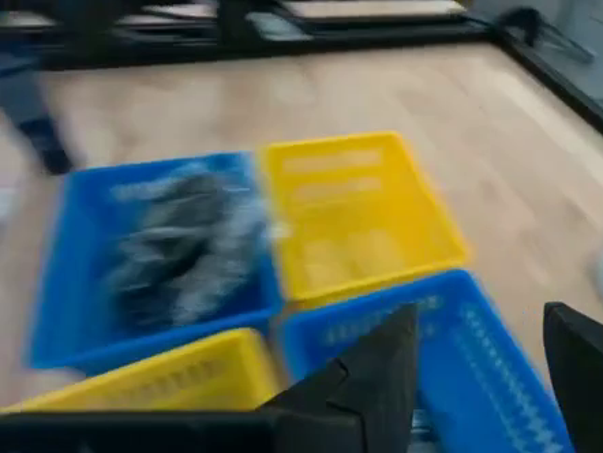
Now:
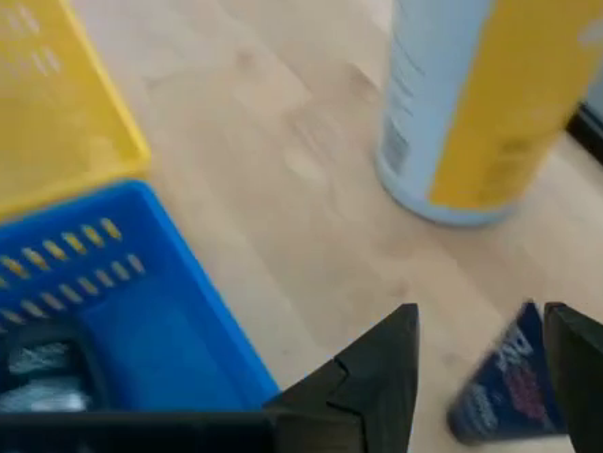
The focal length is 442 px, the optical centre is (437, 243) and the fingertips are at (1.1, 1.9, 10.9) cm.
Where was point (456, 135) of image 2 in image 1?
out of view
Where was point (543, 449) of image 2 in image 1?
out of view
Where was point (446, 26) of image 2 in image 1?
out of view
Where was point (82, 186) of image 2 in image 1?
[424, 270]
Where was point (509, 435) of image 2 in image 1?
out of view
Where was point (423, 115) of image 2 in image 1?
out of view
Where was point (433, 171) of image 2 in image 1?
out of view
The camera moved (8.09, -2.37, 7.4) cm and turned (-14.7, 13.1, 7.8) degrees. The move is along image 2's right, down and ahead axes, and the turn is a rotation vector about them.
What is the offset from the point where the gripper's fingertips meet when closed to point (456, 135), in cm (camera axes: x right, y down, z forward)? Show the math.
Same point in image 1: out of view, so can't triangulate
Depth by eye ≈ 21.8 cm
Right of the camera = (x - centre x) · depth / focal length = (456 - 437) · 21.8 / 442 = 0.9 cm
Down from the camera = (y - centre y) · depth / focal length = (135 - 243) · 21.8 / 442 = -5.3 cm
From the fingertips = (right, down, depth) - fingertips = (0.9, -5.3, 21.8) - (1.1, 1.9, 10.9) = (-0.2, -7.2, 10.9) cm
Between the fingers? no
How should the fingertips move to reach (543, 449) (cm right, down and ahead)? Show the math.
Same point in image 1: out of view, so can't triangulate
Depth by eye ≈ 22.4 cm
Right of the camera = (x - centre x) · depth / focal length = (543 - 437) · 22.4 / 442 = 5.4 cm
Down from the camera = (y - centre y) · depth / focal length = (449 - 243) · 22.4 / 442 = 10.4 cm
From the fingertips = (right, down, depth) - fingertips = (5.4, 10.4, 22.4) - (1.1, 1.9, 10.9) = (4.3, 8.5, 11.5) cm
Between the fingers? no
